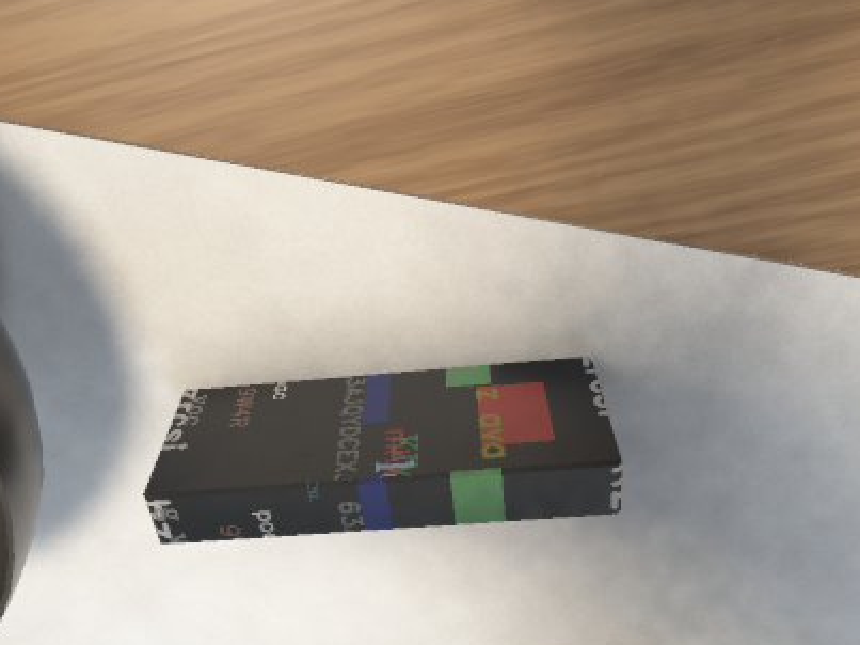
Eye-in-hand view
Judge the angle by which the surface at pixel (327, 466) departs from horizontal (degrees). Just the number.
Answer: 90
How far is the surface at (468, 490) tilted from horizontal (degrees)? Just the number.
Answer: 0
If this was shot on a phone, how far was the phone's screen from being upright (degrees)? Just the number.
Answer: 58
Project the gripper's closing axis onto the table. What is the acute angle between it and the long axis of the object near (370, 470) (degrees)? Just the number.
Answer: 8
